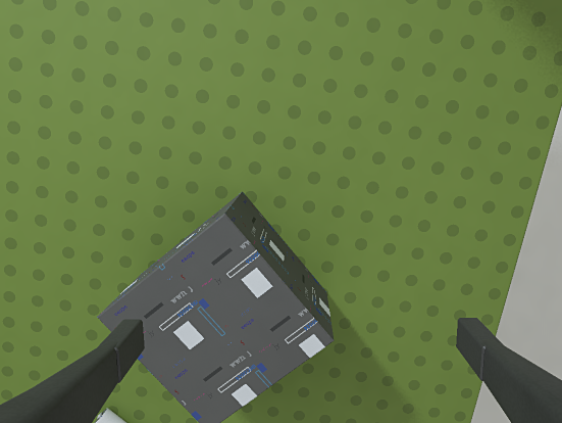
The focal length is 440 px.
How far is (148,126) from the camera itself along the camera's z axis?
0.30 m

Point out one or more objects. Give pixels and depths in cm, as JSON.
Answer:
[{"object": "box", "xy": [225, 313], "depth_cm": 24.5}]

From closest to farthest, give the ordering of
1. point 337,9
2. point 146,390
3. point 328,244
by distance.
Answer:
point 337,9 → point 328,244 → point 146,390

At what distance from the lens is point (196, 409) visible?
0.26 meters

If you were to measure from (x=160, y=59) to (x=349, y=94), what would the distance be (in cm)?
12.6

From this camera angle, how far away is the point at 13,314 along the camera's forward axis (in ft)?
1.09

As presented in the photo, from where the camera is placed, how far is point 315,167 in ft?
0.98

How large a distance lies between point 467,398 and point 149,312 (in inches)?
9.80

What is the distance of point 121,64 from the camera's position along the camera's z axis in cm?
29.1

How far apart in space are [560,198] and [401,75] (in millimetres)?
1040

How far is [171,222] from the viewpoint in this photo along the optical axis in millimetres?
312

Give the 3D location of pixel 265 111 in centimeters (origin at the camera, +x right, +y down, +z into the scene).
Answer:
(-1.0, -6.6, 29.3)

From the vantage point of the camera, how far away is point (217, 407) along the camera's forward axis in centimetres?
25.8

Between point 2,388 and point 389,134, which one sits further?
point 2,388

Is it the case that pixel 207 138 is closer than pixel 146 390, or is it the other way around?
pixel 207 138

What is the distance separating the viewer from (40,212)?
315 mm

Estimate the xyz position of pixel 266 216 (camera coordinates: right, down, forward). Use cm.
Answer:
(-1.0, 0.3, 30.8)

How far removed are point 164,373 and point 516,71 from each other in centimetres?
28.9
